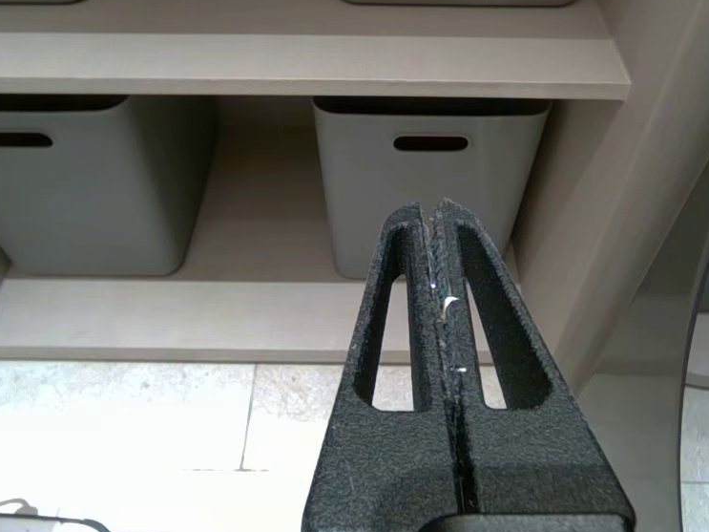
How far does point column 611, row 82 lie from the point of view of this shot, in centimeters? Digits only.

48.4

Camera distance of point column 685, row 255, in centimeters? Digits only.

40.1

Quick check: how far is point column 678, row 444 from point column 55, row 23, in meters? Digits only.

0.594

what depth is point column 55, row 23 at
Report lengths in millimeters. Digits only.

546

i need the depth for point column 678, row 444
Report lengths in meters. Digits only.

0.399

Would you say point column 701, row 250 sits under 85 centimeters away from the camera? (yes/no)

Yes

